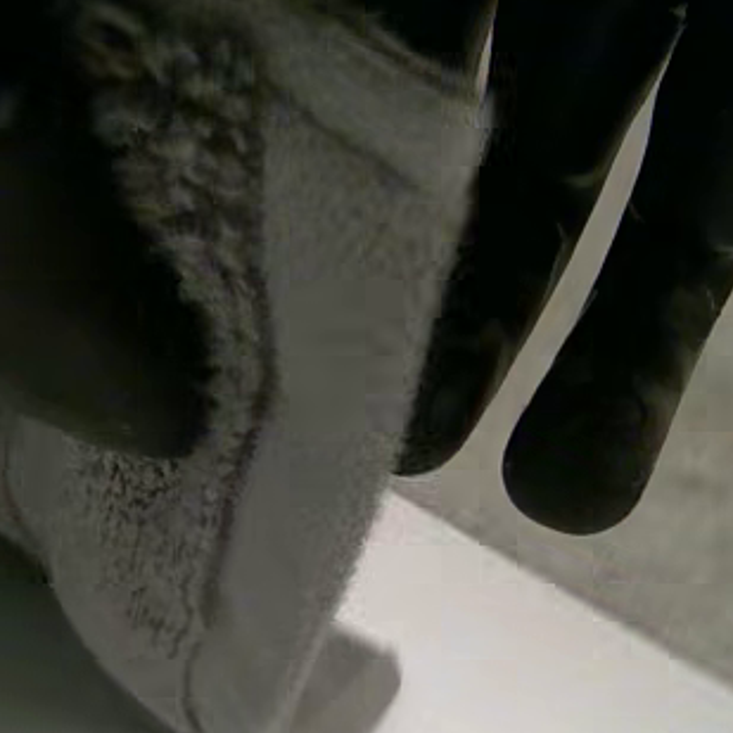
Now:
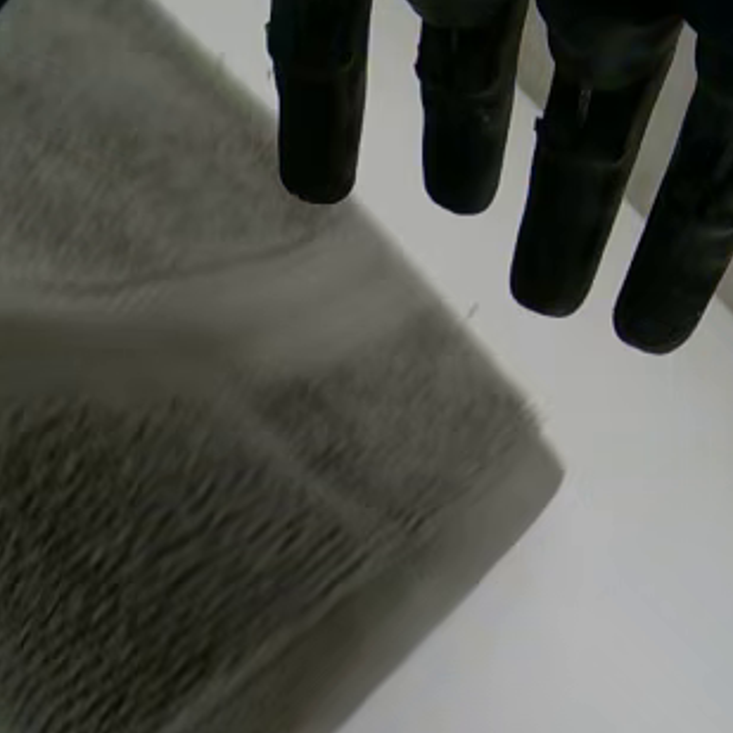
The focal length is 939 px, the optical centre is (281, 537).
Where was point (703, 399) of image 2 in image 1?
[559, 703]
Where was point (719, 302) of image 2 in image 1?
[554, 586]
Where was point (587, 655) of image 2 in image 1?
out of view
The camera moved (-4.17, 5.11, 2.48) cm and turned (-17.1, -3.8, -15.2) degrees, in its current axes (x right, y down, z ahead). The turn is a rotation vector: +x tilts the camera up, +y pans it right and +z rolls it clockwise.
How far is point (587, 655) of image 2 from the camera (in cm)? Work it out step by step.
In image 1: out of view, so can't triangulate
Depth by eye ≈ 28.2 cm
